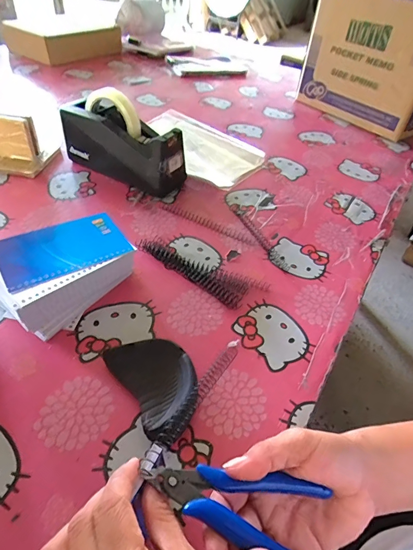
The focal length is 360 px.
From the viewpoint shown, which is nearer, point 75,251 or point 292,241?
point 75,251

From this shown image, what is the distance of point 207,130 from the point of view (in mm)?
713

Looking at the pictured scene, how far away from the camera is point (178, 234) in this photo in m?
0.514

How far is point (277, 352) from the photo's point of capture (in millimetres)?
391

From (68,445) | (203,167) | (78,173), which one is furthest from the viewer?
(203,167)

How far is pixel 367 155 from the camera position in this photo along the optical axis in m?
0.761

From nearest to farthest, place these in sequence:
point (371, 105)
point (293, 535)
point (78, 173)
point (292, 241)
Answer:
1. point (293, 535)
2. point (292, 241)
3. point (78, 173)
4. point (371, 105)

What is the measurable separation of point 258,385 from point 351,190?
436 millimetres

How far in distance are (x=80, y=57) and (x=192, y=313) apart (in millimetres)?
975

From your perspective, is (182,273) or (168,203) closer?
(182,273)

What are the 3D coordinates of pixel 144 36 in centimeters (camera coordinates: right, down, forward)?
(-21.7, -83.2, 124.6)

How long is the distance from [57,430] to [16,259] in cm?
17.5

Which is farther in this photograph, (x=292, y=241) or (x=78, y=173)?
(x=78, y=173)

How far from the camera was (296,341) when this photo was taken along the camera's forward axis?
0.403 m

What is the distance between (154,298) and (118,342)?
72 mm

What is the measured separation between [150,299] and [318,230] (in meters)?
0.293

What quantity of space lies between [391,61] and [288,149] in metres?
0.272

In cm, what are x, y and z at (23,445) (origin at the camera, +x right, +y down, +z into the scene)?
(-15.4, 14.4, 30.1)

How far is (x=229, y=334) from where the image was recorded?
1.317ft

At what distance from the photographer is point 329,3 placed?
765 millimetres

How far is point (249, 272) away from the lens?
0.467 metres

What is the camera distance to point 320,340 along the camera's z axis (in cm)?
40.7

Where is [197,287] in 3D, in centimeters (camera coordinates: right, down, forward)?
(-1.1, 1.6, 44.2)
